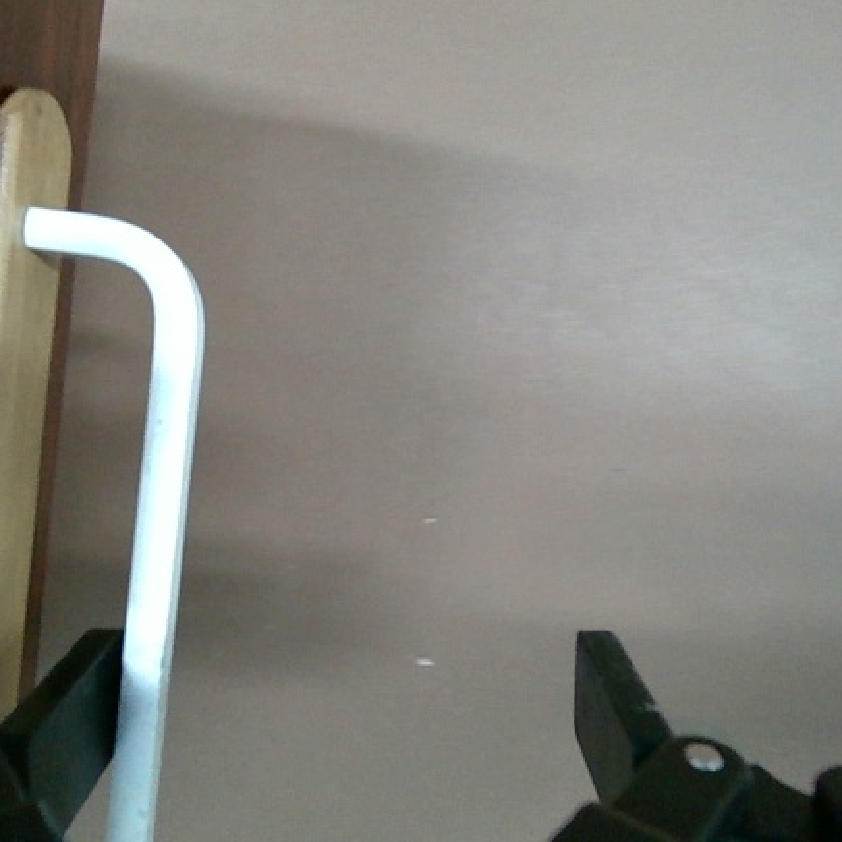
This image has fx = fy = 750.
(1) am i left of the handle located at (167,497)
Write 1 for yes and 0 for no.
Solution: 0
